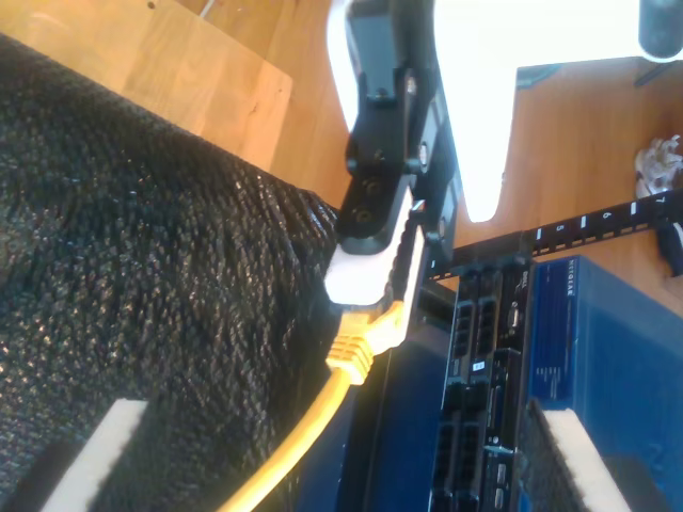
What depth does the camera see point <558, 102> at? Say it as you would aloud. Two hundred seventy-three centimetres.
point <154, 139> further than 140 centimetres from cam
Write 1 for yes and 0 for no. 0
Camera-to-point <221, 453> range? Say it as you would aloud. Fifty-five centimetres.
